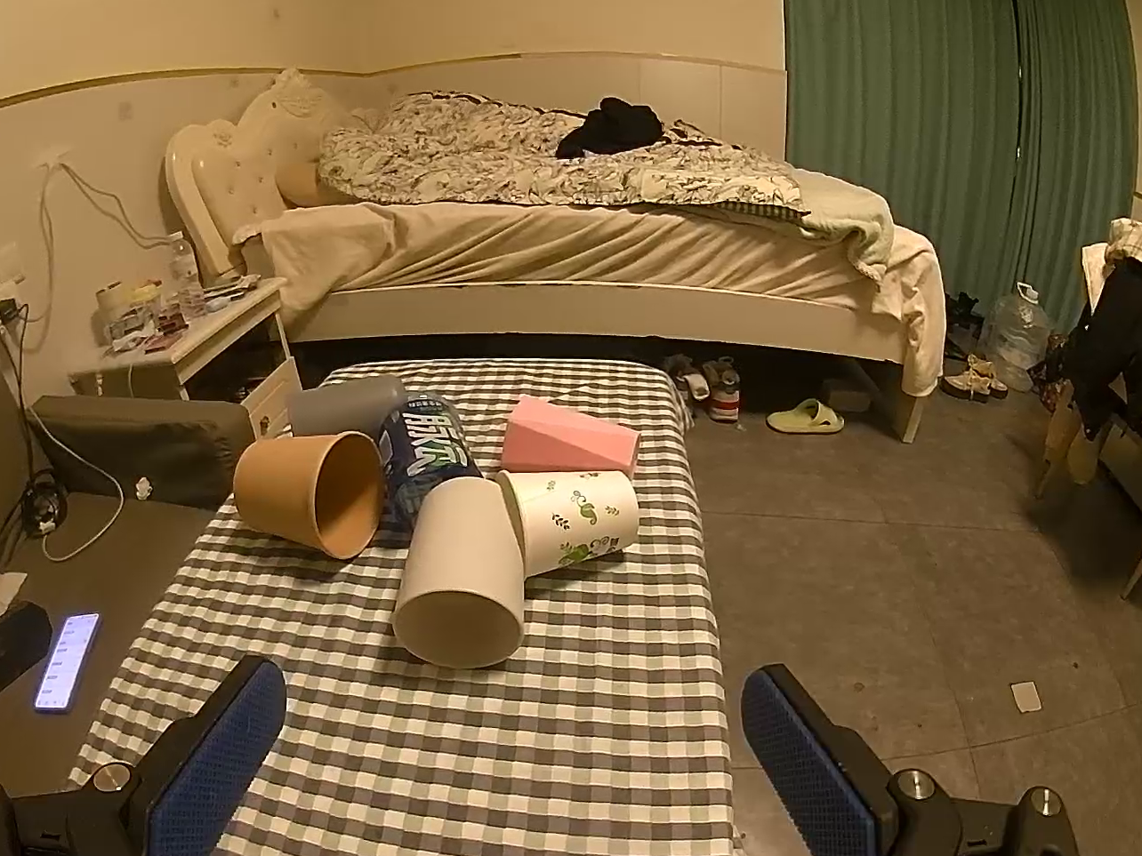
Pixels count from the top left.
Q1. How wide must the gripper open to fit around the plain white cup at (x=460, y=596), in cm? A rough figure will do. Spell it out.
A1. six centimetres

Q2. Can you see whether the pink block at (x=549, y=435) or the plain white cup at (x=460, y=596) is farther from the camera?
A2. the pink block

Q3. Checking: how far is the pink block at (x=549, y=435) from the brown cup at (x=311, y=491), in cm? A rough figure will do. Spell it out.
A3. seventeen centimetres

